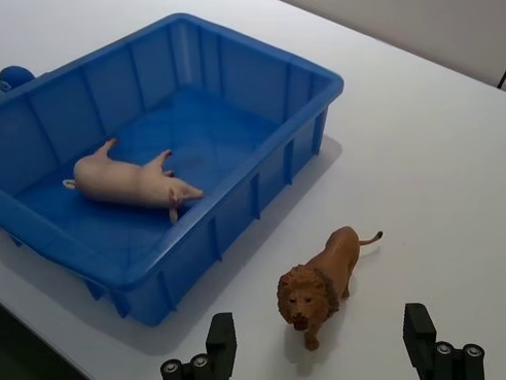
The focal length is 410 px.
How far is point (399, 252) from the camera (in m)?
0.320
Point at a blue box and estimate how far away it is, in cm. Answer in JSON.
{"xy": [238, 105], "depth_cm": 40.9}
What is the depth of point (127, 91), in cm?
35.7
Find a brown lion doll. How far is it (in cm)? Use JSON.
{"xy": [311, 290], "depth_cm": 21.1}
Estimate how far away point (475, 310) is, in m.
0.293
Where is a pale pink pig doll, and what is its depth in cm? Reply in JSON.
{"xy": [105, 179], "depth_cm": 29.2}
